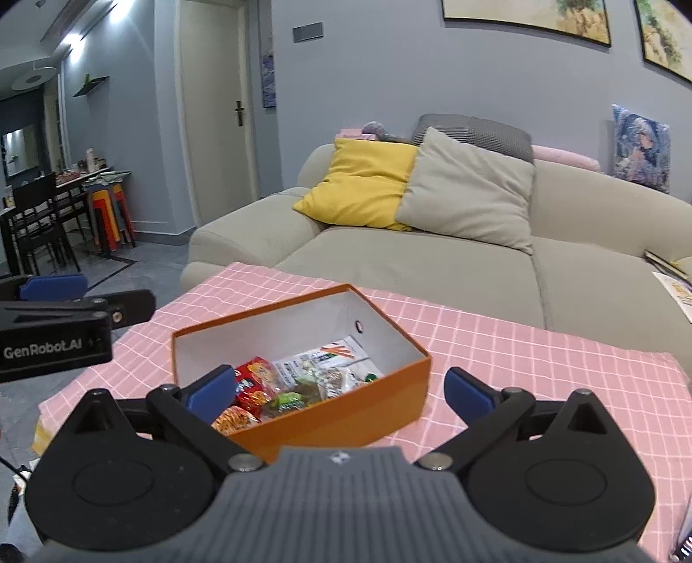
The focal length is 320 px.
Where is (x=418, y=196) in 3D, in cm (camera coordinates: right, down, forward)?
(24.0, -30.4, 97.0)

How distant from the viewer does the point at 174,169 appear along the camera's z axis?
203.8 centimetres

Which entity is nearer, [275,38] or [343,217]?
[343,217]

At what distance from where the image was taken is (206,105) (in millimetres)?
2149

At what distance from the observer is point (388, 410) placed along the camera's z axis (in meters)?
0.370

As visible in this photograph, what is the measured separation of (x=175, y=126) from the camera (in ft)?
6.308

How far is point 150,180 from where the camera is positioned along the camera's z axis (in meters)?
2.085

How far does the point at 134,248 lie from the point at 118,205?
389 millimetres

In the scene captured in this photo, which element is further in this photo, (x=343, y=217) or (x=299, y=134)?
(x=299, y=134)

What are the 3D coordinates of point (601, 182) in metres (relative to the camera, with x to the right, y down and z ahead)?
(1.040, -0.441, 0.933)

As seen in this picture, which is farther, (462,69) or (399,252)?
(462,69)

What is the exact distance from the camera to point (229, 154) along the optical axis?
2.561m

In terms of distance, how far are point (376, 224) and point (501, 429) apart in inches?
39.68

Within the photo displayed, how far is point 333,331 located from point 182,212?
7.085 feet

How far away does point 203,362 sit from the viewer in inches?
18.26

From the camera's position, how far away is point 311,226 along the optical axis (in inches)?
43.65

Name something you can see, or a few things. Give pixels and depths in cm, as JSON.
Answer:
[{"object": "red packet", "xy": [251, 378], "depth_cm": 43.1}, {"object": "grey cushion", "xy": [472, 191], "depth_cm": 94.7}, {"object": "orange box", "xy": [346, 416], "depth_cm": 33.7}, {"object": "pink checked tablecloth", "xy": [541, 360], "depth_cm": 49.2}, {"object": "beige sofa", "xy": [433, 260], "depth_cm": 83.5}, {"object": "yellow cushion", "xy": [368, 182], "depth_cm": 108.9}]

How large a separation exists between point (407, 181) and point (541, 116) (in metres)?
0.723
